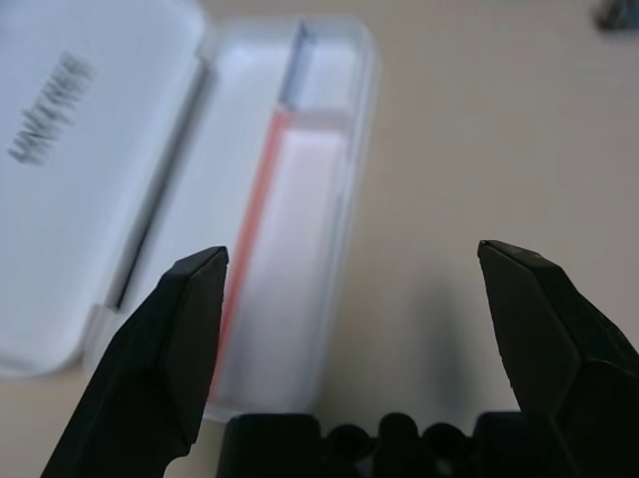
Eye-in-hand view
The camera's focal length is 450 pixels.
Give the 3D distance separating the surface at (340,304) and the surface at (592,218). Use meters. A rough figure will do. Tell me briefly.
Approximately 0.10 m.
Measure how far the surface at (63,352) and the surface at (590,58) are from each other. Use meters. A rough figure will do. Tell me briefly.
Approximately 0.26 m.
For this image, determine the depth of the surface at (513,174). Use meters. A rough figure will do. Tell me briefly.
Somewhere near 0.18 m.
